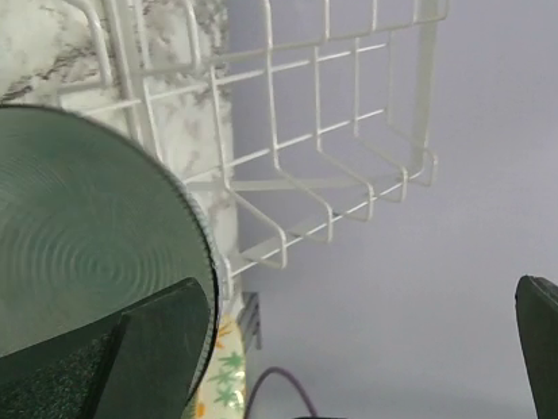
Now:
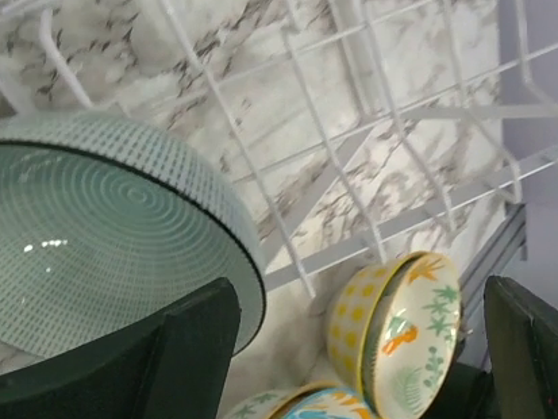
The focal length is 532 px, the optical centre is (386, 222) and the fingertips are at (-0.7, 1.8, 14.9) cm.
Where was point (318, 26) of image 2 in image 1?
[110, 93]
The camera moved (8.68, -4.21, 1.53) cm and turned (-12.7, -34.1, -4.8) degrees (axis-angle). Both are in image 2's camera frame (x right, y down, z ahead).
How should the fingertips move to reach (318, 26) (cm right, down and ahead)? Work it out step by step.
Same point in image 1: (110, 93)
Lens distortion: small
Without the rotation = (110, 93) rotated by (12.7, 34.1, 4.8) degrees = (458, -32)
Parallax in x = 458 - 318 = 140 px
Pixels from centre = 458 - 386 = 72 px
Depth = (focal length * move right - pixels from centre * move ahead) / parallax = (532 * 8.68 - 72 * 1.53) / 140 = (4617.76 - 110.16) / 140 = 4507.6 / 140 = 32.2 cm
Right of the camera = (x - centre x) * depth / focal length = (318 - 386) * 32.2 / 532 = -4.1 cm
Down from the camera = (y - centre y) * depth / focal length = (26 - 222) * 32.2 / 532 = -11.9 cm
From the fingertips = (right, down, depth) - fingertips = (-4.1, -11.9, 32.2) - (-0.7, 1.8, 14.9) = (-3.4, -13.7, 17.3) cm
Between the fingers? no
